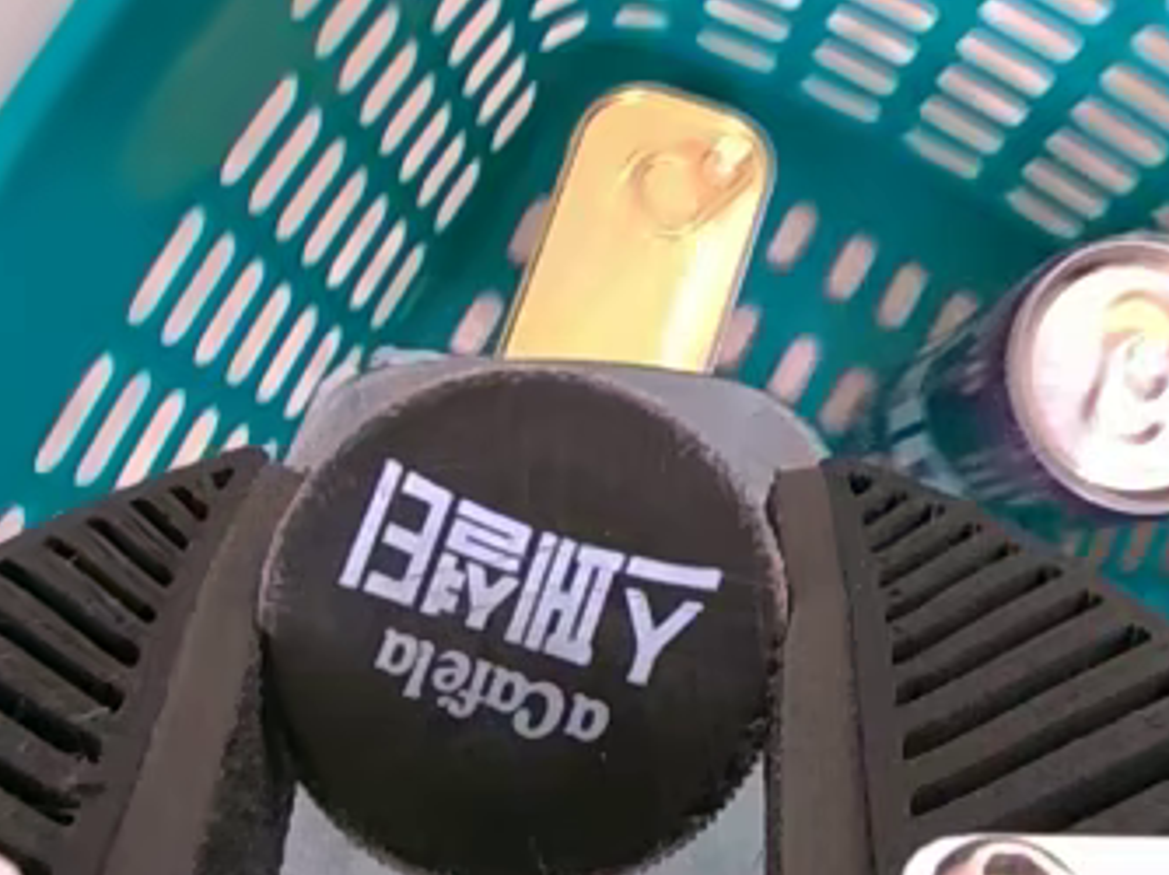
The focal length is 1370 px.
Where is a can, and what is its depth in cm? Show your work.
Location: (1118, 386)
Edge pixels: (1079, 250), (1079, 505)
Apparent size = 505 - 250 = 255 px
Real size ~ 5.0 cm
Distance from the camera = focal length * real size / apparent size = 1370 * 5.0 / 255 = 26.9 cm
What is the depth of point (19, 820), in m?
0.079
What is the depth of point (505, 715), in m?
0.099
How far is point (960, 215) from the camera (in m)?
0.417
